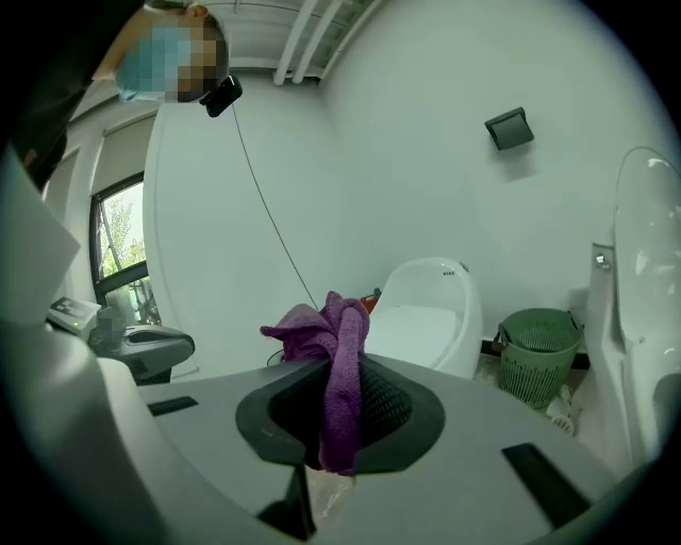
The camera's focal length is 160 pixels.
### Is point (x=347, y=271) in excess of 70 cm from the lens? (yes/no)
Yes.

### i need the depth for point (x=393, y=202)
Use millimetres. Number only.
1030

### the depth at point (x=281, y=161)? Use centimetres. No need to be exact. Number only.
100

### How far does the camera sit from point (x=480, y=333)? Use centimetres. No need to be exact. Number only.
46

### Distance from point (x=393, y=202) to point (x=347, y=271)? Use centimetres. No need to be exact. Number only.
60

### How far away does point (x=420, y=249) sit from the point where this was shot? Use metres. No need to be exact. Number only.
0.96

